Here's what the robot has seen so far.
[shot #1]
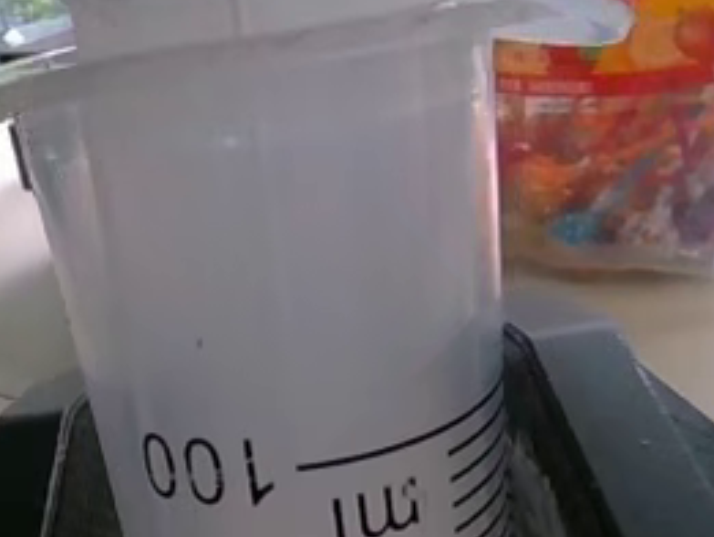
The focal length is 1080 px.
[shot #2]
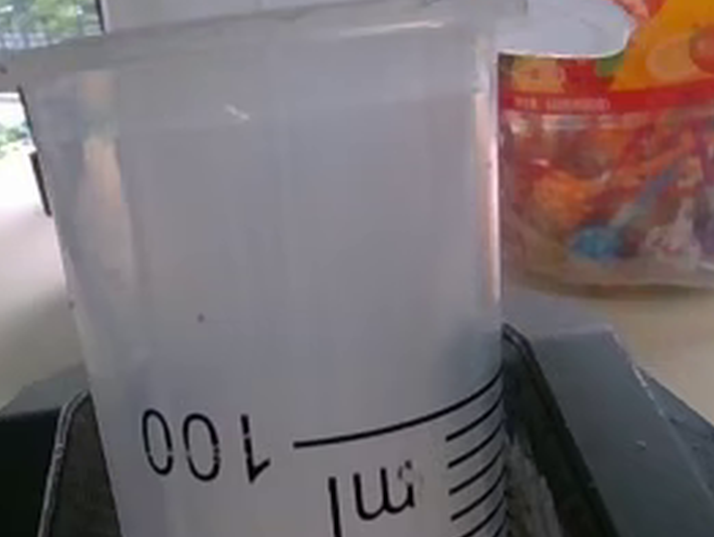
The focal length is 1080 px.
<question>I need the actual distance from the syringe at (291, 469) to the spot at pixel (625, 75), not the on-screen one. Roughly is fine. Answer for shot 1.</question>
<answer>40 cm</answer>
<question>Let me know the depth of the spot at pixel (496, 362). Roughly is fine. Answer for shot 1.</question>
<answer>8 cm</answer>
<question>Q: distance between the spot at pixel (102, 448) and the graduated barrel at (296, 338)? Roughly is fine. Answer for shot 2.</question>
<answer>2 cm</answer>
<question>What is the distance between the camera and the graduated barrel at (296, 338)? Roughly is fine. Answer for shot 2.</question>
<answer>7 cm</answer>
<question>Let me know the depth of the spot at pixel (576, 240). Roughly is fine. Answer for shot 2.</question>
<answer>47 cm</answer>
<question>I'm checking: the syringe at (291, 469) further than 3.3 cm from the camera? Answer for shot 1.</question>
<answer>Yes</answer>
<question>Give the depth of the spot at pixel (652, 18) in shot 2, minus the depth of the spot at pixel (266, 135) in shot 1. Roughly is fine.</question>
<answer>37 cm</answer>
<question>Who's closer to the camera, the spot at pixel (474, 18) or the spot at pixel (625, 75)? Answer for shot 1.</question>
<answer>The spot at pixel (474, 18)</answer>
